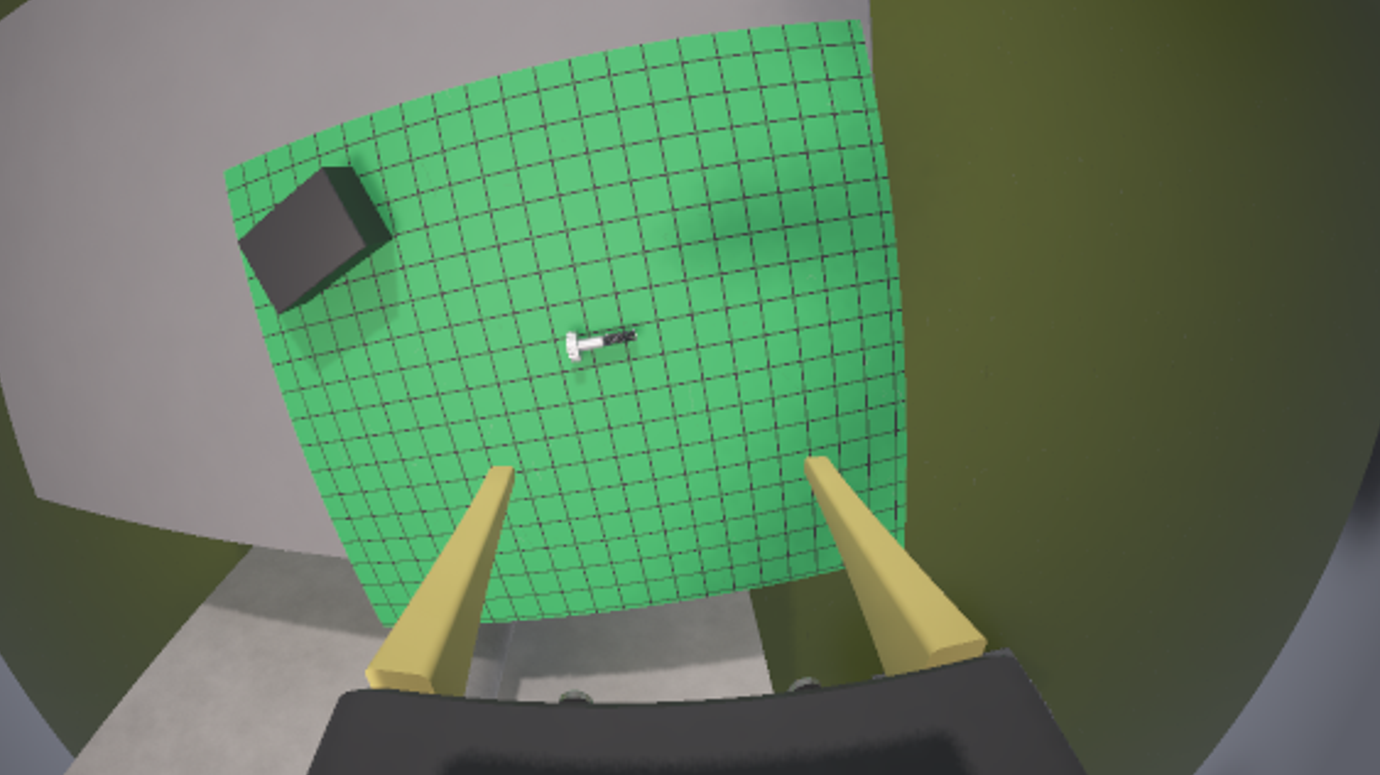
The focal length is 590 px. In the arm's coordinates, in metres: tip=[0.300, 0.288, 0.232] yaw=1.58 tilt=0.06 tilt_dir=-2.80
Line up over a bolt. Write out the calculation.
Bolt: pixel (594, 342)
Going straight down, the gripper lands at: (649, 309)
Error right in the image: about -0.033 m
Error up in the image: about -0.017 m
Image right, in the arm's axes = (cos(yaw), sin(yaw)) = (cos(1.58), sin(1.58)) = (-0.009, 1.000)
Image up, in the arm's axes = (-sin(yaw), cos(yaw)) = (-1.000, -0.009)
Move = error right * image right + error up * image up = -0.033 * (-0.009, 1.000) + (-0.017) * (-1.000, -0.009) = (0.017, -0.033) m
New position = tip + move = (0.300, 0.288) + (0.017, -0.033) = (0.317, 0.255) m
Distance to move = sqrt(0.017^2 + (-0.033)^2) = 0.037 m
Lined up before moving (within 0.02 m)? 0.037 >= 0.02, so no
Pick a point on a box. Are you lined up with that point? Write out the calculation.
Box: pixel (314, 236)
Going straight down, the gripper lands at: (649, 309)
Error right in the image: about -0.196 m
Error up in the image: about 0.060 m
Image right, in the arm's axes = (cos(yaw), sin(yaw)) = (cos(1.58), sin(1.58)) = (-0.009, 1.000)
Image up, in the arm's axes = (-sin(yaw), cos(yaw)) = (-1.000, -0.009)
Move = error right * image right + error up * image up = -0.196 * (-0.009, 1.000) + 0.060 * (-1.000, -0.009) = (-0.058, -0.197) m
New position = tip + move = (0.300, 0.288) + (-0.058, -0.197) = (0.242, 0.091) m
Distance to move = sqrt((-0.058)^2 + (-0.197)^2) = 0.205 m
Lined up (within 0.02 m)? 0.205 >= 0.02, so no
